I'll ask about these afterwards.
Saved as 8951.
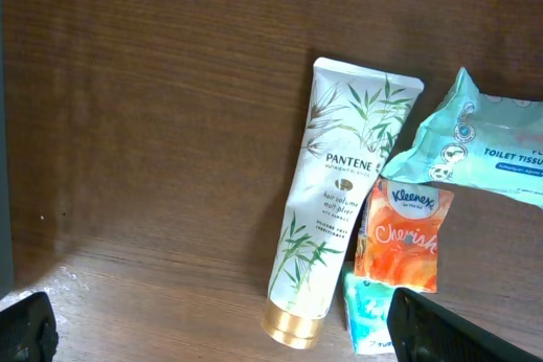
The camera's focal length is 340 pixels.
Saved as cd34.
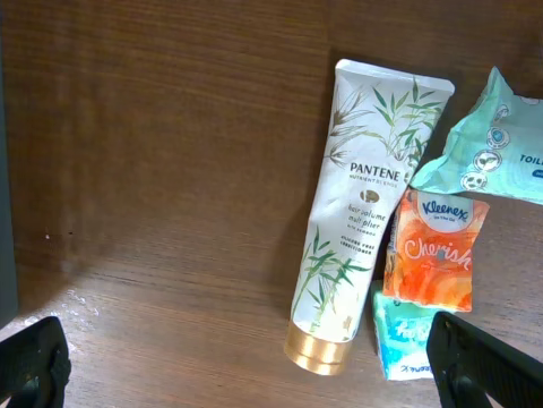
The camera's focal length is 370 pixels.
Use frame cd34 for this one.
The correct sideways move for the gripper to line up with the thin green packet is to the right.
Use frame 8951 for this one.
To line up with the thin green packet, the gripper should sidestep right.
